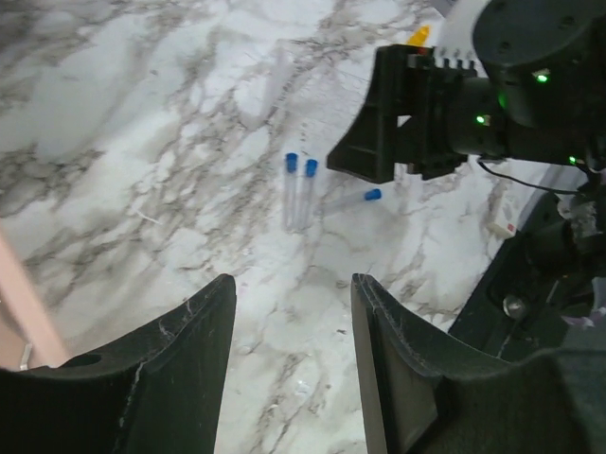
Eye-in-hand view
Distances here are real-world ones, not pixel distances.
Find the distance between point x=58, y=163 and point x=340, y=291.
28.9 cm
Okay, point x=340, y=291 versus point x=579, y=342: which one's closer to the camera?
Point x=340, y=291
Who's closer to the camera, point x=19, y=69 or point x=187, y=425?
Point x=187, y=425
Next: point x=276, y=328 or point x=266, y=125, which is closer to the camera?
Point x=276, y=328
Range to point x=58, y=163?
37.2 cm
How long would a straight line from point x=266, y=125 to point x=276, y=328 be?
21.8 cm
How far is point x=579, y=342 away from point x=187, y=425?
55.1 cm
